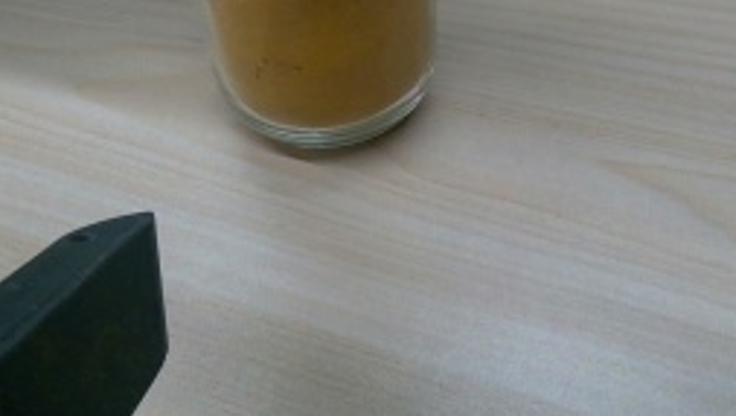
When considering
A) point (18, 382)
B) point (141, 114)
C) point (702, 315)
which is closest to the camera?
point (18, 382)

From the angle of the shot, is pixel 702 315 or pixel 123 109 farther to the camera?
pixel 123 109

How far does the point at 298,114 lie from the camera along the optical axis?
22.6cm

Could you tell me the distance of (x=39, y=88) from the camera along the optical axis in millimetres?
274

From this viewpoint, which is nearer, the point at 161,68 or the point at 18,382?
the point at 18,382

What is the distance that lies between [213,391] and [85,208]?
90 millimetres

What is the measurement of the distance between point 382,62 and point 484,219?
0.064 metres

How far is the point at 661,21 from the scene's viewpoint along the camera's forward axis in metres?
0.276

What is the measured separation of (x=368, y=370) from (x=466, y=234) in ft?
0.195

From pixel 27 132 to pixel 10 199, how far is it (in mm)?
36

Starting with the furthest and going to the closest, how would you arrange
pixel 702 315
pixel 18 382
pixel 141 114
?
pixel 141 114 > pixel 702 315 > pixel 18 382

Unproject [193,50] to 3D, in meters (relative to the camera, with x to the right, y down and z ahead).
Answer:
(-0.078, -0.071, 0.287)

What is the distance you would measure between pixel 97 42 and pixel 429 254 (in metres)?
0.193

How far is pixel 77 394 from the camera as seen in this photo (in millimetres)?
72

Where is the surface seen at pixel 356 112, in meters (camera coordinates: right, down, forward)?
(-0.004, -0.034, 0.226)

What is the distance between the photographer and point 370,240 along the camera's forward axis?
213 millimetres

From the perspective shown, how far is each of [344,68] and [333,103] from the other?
14mm

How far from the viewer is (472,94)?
25.7 centimetres

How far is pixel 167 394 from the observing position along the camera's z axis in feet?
0.597

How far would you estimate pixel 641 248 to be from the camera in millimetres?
203

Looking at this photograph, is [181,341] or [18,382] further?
[181,341]

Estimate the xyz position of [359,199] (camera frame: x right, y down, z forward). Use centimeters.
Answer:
(-0.3, -0.3, 22.2)

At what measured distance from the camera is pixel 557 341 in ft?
0.603
